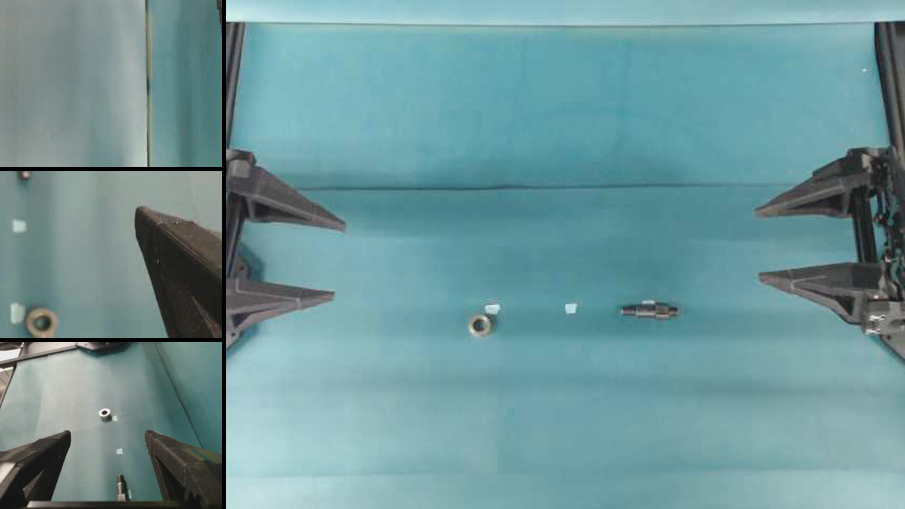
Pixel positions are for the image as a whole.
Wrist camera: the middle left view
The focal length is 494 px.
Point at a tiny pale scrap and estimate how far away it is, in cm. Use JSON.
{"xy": [16, 312], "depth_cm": 40.2}
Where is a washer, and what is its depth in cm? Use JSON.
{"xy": [40, 323], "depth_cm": 39.4}
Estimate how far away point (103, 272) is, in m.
0.434
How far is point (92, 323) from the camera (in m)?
0.402
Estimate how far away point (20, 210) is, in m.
0.468
